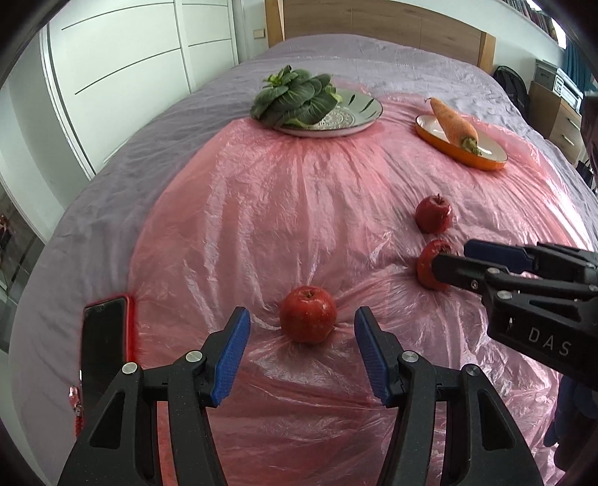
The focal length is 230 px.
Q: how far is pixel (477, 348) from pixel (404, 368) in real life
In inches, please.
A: 4 in.
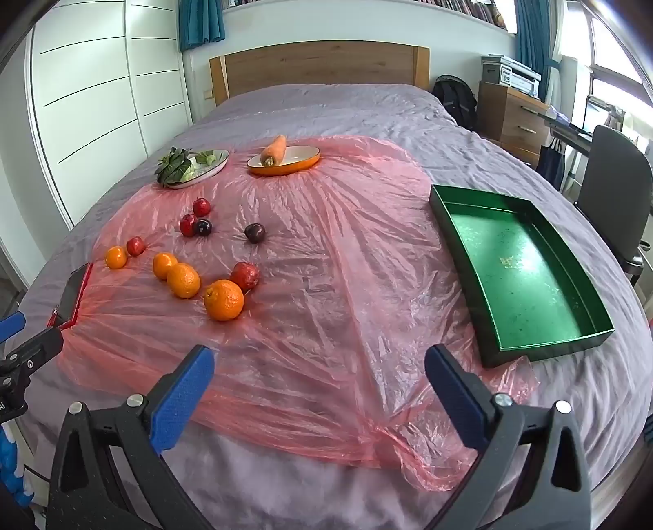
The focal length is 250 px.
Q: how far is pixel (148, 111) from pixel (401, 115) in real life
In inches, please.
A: 58 in.
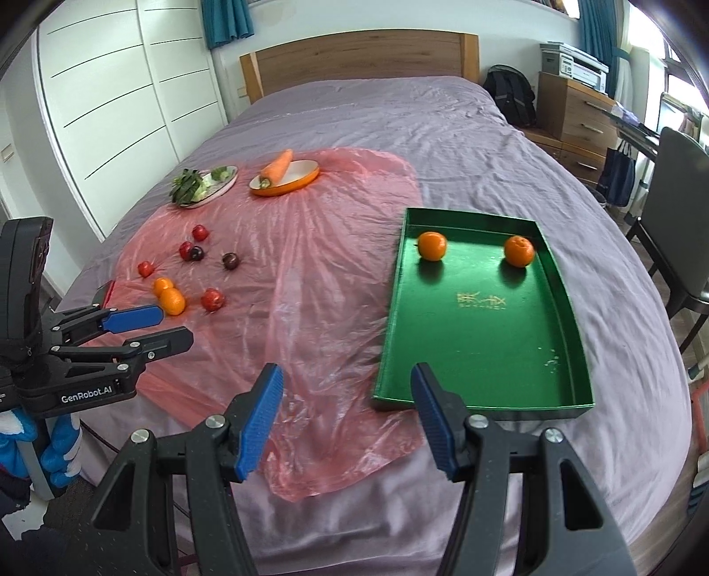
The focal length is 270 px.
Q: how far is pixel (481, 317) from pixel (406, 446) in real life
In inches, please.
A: 7 in.
